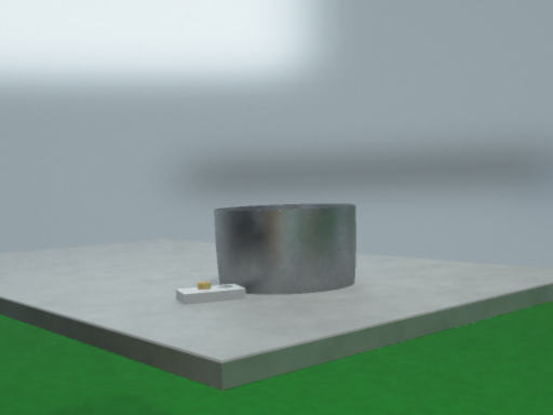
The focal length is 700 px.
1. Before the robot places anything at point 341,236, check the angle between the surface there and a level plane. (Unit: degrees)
89
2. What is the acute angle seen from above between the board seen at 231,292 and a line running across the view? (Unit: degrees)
21
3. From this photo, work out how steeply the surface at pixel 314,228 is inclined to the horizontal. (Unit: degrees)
89
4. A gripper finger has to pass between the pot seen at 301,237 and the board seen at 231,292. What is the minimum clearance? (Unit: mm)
8
